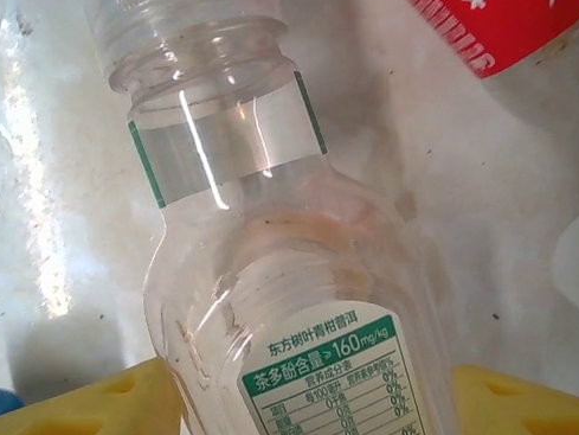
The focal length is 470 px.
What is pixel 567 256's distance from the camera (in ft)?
0.38

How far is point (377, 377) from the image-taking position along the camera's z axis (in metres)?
0.08

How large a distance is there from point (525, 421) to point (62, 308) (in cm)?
12.9

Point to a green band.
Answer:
(245, 149)

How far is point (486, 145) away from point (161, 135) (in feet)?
0.31

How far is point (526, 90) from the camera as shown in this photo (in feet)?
0.44

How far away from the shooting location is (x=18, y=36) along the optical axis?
13.2 cm

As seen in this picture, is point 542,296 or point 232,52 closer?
point 232,52

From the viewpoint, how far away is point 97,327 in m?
0.14

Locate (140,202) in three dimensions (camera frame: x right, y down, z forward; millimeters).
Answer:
(-44, -5, 139)

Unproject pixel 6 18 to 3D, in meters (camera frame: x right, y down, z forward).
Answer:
(-0.078, -0.055, 0.131)

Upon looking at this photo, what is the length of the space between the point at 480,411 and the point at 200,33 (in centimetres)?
8.7

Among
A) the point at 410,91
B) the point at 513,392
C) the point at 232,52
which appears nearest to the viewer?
the point at 513,392

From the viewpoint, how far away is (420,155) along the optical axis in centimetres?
13.7

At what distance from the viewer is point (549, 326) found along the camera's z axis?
146 millimetres

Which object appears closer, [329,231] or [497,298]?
[329,231]

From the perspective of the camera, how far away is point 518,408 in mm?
71
